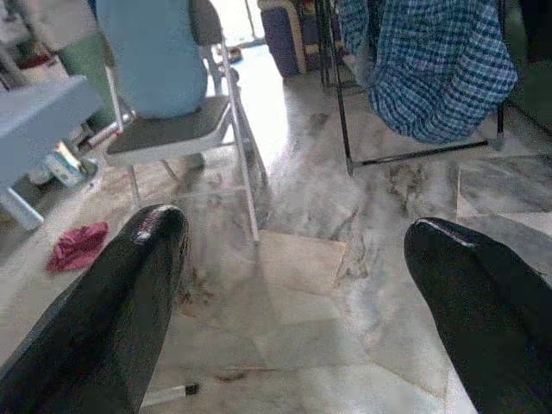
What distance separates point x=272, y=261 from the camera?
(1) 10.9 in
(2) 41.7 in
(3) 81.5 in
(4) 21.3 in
2
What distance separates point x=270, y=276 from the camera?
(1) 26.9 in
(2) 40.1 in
2
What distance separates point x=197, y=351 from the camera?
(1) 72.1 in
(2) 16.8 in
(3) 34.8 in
3
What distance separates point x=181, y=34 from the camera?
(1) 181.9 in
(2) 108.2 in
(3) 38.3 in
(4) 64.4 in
3
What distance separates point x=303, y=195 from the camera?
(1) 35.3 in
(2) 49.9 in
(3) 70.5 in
2
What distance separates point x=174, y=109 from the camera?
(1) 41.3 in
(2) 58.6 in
1
